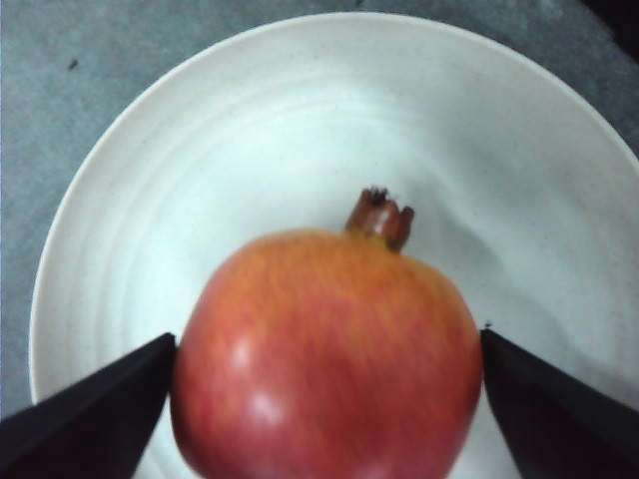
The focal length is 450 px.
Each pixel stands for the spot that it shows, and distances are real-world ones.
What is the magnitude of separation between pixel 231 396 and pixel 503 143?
11.5cm

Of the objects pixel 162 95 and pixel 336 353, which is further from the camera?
pixel 162 95

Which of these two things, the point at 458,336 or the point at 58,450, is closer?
the point at 58,450

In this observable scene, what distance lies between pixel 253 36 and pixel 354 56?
0.033m

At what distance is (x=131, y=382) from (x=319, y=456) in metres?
0.045

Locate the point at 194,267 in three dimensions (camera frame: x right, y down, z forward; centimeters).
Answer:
(-5.0, 1.1, 16.7)

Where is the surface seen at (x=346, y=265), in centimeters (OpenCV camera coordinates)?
(0.4, 0.6, 9.8)

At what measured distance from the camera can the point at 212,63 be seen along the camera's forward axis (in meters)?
0.149

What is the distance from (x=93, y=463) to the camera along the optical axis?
0.086 m

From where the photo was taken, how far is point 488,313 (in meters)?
0.148

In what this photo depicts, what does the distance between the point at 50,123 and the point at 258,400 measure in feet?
0.524

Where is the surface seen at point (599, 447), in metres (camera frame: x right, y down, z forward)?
(0.046, 0.036, 0.077)

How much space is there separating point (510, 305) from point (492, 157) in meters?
0.050

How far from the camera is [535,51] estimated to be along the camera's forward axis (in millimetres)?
156

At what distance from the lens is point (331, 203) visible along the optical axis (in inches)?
6.37

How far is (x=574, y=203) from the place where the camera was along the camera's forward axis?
0.471 feet

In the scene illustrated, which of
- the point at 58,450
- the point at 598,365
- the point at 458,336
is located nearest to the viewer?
the point at 58,450

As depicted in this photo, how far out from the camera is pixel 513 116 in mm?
142

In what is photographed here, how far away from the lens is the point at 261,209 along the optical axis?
0.166 meters

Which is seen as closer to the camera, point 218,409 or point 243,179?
point 218,409

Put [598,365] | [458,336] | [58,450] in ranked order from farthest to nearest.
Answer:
[598,365] > [458,336] > [58,450]

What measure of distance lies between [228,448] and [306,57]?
119 mm

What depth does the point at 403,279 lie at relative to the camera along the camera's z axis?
0.325ft
